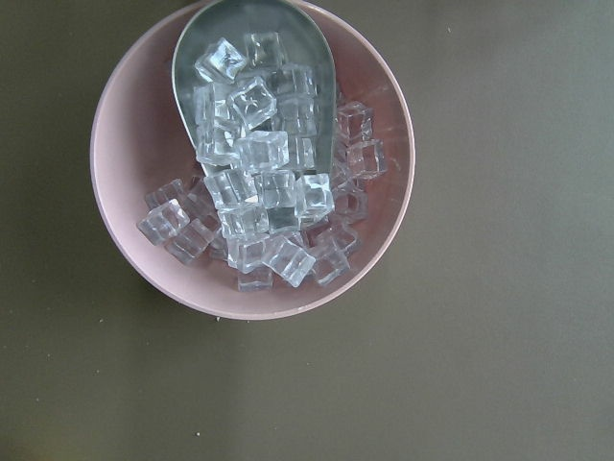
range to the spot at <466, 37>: 36.2 centimetres
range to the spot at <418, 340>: 37.0 centimetres
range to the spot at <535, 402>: 37.1 centimetres
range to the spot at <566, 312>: 36.8 centimetres
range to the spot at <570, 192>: 36.4 centimetres
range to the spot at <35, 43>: 36.7 centimetres
